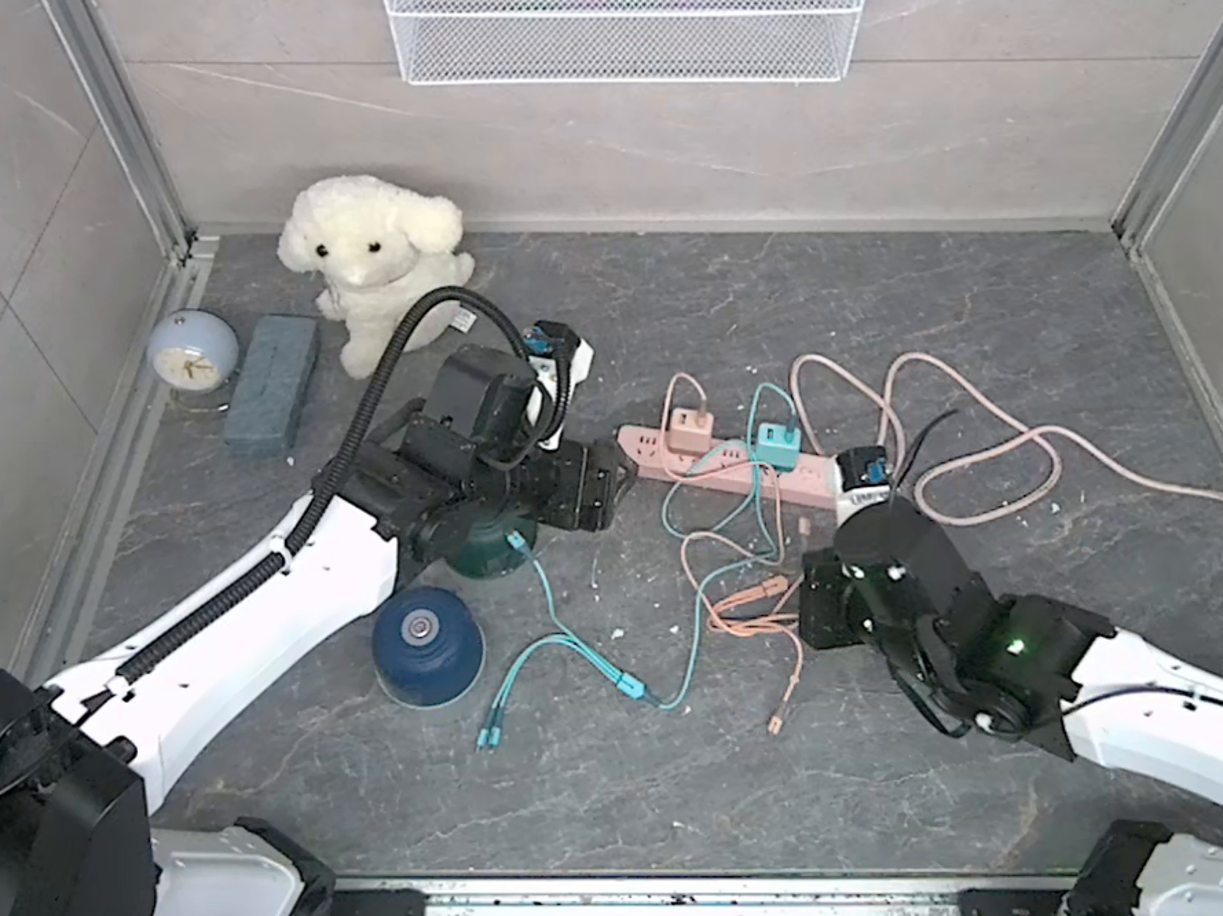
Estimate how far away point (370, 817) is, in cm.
81.6
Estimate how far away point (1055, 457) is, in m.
1.022
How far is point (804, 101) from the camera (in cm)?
113.0
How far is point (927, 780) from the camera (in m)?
0.832
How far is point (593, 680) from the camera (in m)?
0.882
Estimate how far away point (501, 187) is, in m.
1.245
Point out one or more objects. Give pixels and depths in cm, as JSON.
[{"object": "teal charging cable", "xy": [630, 687], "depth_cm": 86.8}, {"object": "blue meat grinder", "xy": [427, 648], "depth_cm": 78.7}, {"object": "pink charger plug", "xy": [691, 431], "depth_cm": 96.8}, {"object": "green meat grinder", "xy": [479, 548], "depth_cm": 84.6}, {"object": "white wire mesh basket", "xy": [526, 7], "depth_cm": 95.6}, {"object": "grey blue sponge block", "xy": [274, 369], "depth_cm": 106.4}]
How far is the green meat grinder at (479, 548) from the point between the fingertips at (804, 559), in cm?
27.4
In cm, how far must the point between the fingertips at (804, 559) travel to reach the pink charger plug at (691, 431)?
17.7
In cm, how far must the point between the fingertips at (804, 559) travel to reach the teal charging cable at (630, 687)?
18.8
